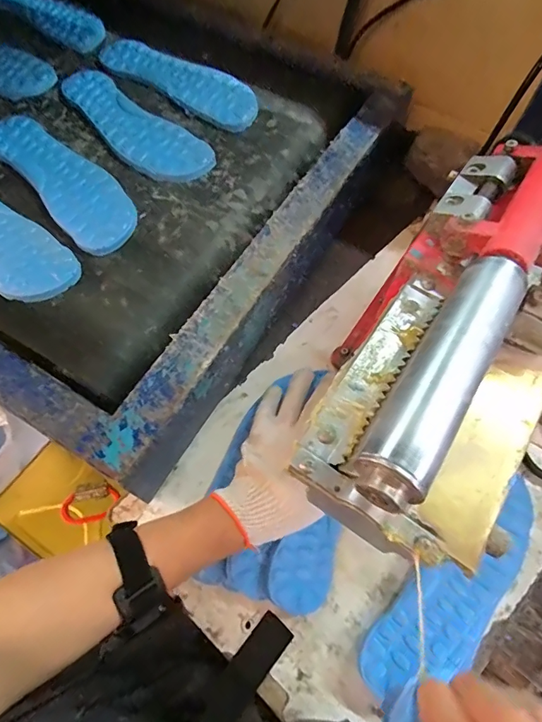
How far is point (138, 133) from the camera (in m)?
0.551
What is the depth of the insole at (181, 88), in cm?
60.1
